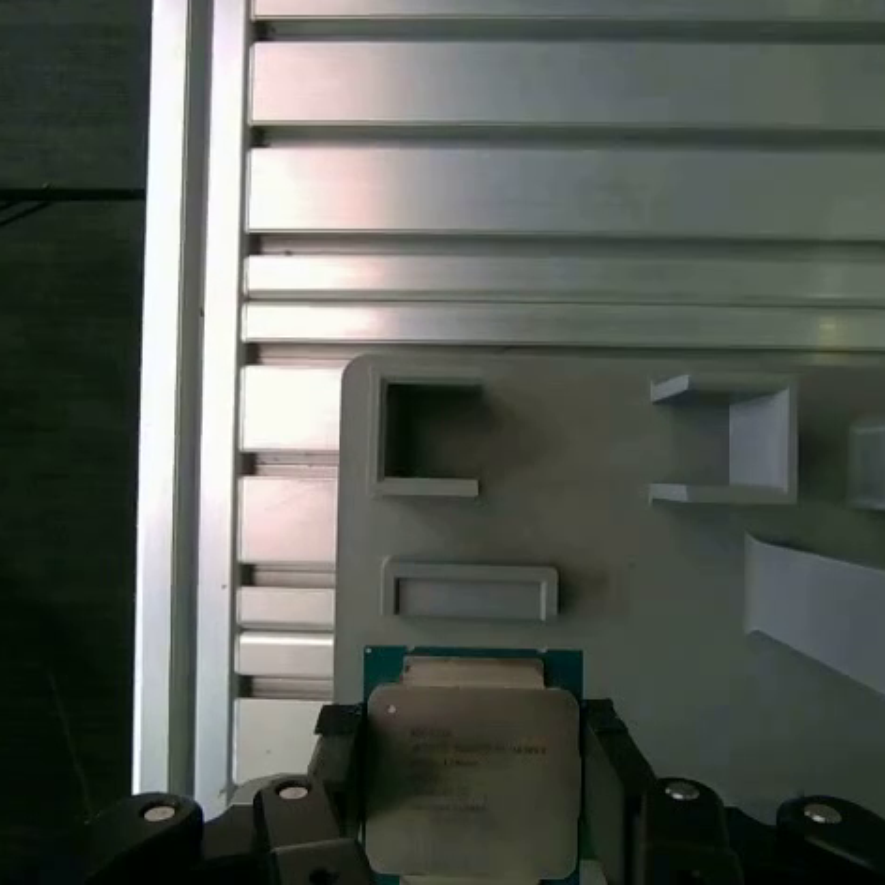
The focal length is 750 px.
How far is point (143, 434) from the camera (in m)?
0.27
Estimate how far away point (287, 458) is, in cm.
27.2
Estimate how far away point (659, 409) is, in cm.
25.8
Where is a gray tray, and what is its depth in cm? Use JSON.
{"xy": [655, 595], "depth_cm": 25.5}
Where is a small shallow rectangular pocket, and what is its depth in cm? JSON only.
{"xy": [469, 591], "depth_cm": 24.9}
